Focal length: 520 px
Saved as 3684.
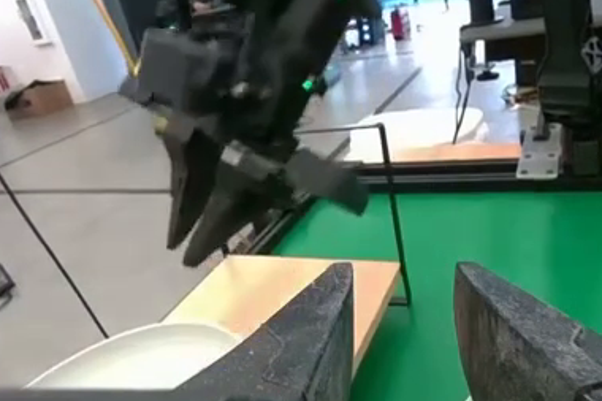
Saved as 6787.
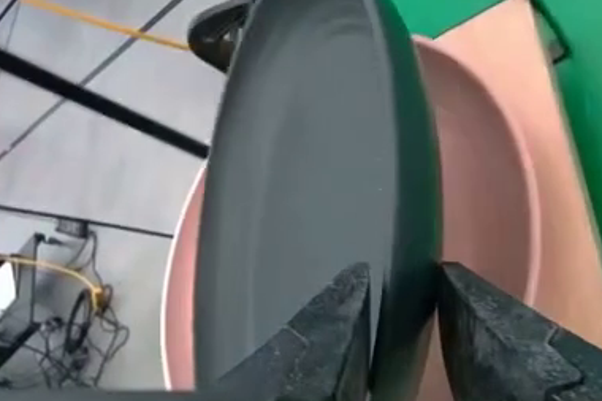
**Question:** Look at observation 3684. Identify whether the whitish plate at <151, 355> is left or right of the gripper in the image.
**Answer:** It's left for the whitish plate at <151, 355>.

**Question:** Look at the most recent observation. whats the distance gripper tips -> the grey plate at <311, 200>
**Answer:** 8.7 cm from the fingertips.

